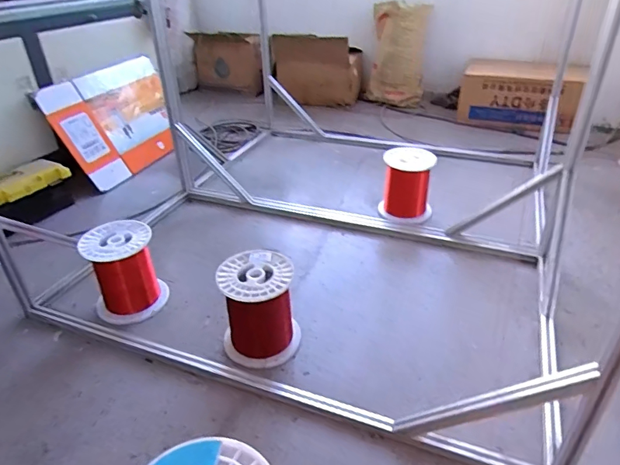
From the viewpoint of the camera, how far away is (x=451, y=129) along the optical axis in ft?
8.77

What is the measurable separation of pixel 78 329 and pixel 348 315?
77.4 centimetres

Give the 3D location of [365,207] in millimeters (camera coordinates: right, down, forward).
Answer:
(230, -105, 1863)

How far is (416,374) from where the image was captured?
1.16 metres

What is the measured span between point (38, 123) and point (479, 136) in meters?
2.23

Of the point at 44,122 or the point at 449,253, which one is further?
the point at 44,122

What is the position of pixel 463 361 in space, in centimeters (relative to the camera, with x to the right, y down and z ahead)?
(39.9, 33.4, 116.8)

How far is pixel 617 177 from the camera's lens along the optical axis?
209.5cm

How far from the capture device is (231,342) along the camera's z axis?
1217 mm

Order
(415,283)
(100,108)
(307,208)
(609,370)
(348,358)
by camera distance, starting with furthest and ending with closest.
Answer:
(100,108)
(307,208)
(415,283)
(348,358)
(609,370)

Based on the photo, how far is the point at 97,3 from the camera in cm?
206.2

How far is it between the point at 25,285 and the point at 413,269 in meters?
1.27

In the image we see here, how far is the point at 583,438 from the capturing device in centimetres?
79.5

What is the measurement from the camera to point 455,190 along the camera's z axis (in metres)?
2.49

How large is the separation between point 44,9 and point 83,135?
0.50 m

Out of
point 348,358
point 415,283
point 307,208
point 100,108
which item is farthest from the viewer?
point 100,108

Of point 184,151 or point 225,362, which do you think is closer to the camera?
point 225,362

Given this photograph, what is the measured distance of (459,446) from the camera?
0.93 metres

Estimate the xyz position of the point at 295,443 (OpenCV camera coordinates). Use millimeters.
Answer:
(-31, 461, 985)

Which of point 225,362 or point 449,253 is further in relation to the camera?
point 449,253

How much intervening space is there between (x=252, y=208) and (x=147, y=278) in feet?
1.92

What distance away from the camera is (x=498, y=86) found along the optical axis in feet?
8.10

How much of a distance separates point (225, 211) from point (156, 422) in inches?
37.40
